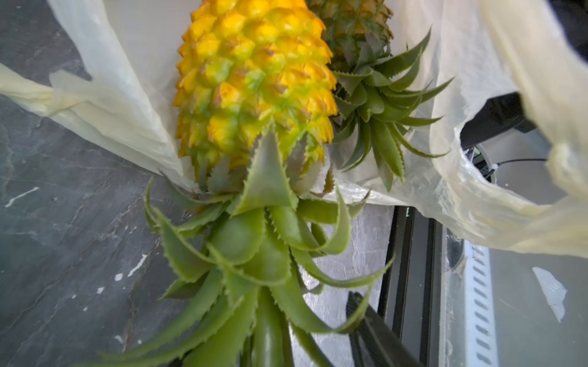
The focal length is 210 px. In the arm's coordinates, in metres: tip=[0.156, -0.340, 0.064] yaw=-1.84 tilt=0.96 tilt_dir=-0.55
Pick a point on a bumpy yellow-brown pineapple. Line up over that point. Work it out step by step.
Bumpy yellow-brown pineapple: pixel (258, 79)
Where the gripper would land: (262, 296)
Error right in the image ≈ -0.030 m
Error up in the image ≈ 0.080 m
Image right, in the arm's axes = (cos(yaw), sin(yaw)) = (cos(-1.84), sin(-1.84)) = (-0.266, -0.964)
Image up, in the arm's axes = (-sin(yaw), cos(yaw)) = (0.964, -0.266)
Move = error right × image right + error up × image up = -0.030 × (-0.266, -0.964) + 0.080 × (0.964, -0.266) = (0.085, 0.008) m
Goal = tip + move = (0.156, -0.340) + (0.085, 0.008) = (0.241, -0.332) m
Length of the move = √(0.085² + 0.008²) = 0.085 m
Already lined up (within 0.02 m)? 0.085 ≥ 0.02, so no
